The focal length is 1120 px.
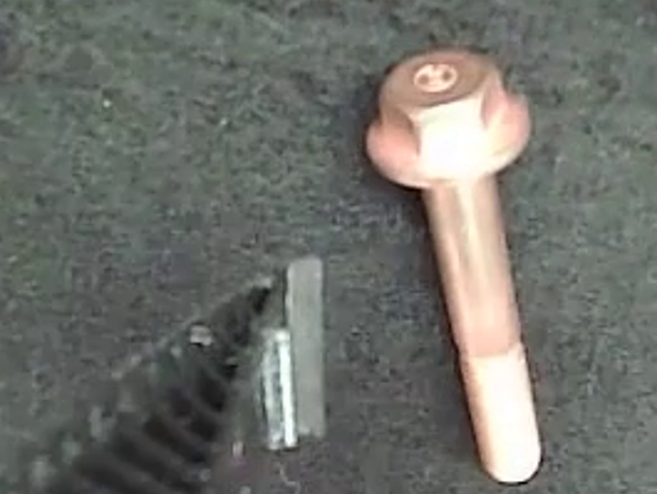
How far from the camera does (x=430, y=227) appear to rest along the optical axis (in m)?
0.149

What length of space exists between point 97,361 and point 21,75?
0.046 meters

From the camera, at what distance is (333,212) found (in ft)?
0.512

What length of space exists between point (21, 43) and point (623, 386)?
0.099 m

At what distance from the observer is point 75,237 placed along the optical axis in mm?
161

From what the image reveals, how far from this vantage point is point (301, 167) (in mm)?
153

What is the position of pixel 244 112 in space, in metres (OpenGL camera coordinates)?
(-0.011, 0.018, -0.149)

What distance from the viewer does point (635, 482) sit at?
0.585ft

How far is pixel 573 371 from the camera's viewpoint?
16.8 cm

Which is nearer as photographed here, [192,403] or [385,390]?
[192,403]

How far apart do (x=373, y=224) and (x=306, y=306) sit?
0.028 metres

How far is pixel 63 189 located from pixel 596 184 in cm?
7.3

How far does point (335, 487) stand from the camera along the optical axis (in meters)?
0.183

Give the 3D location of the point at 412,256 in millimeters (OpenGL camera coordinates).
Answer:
(12, -1, -159)

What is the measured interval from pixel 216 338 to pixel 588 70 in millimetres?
60

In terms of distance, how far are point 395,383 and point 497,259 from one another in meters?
0.031

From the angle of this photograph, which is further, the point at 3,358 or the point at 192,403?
the point at 3,358

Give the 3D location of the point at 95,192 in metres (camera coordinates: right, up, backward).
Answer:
(-0.032, 0.008, -0.157)

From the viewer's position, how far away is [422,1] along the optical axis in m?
0.139

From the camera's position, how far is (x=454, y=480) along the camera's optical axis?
18.1 cm
